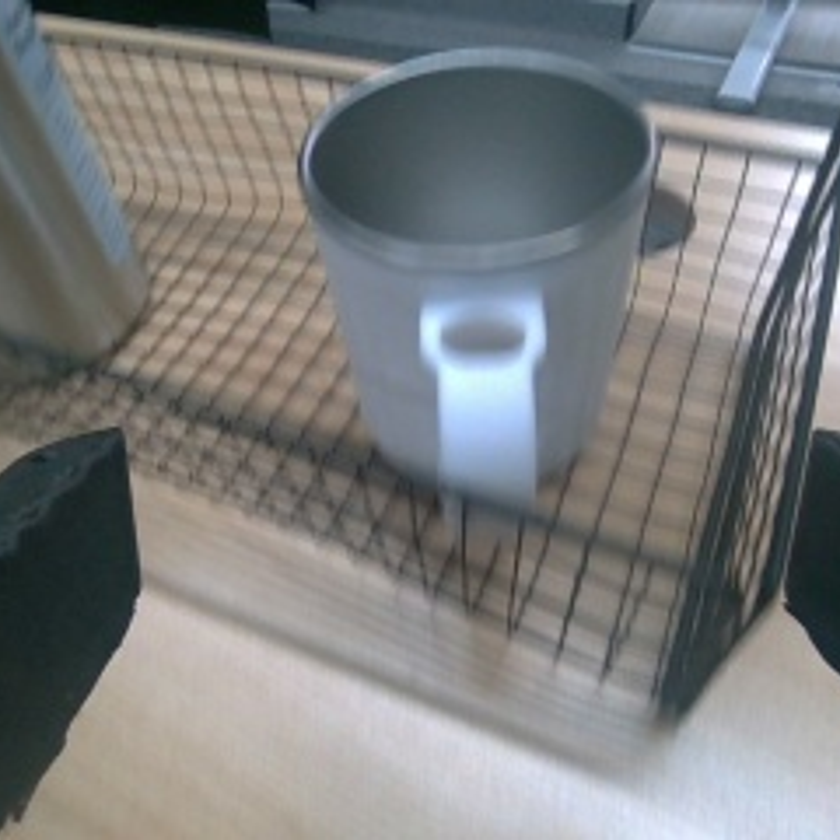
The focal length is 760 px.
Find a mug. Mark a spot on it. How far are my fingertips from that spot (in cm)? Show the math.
Where the fingertips would meet: at (454, 463), depth ≈ 11.2 cm
Mug: at (477, 288), depth ≈ 16.4 cm
Ahead = object depth − fingertip depth = 16.4 − 11.2 = 5.2 cm
Right of the fingertips ≈ 0.9 cm
Down from the fingertips ≈ -3.5 cm
Straight-line distance = √(ahead² + right² + down²) = √(5.2² + 0.9² + (-3.5)²) = 6.3 cm
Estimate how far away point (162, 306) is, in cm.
31.6
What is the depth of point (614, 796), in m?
0.19
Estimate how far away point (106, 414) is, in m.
0.28
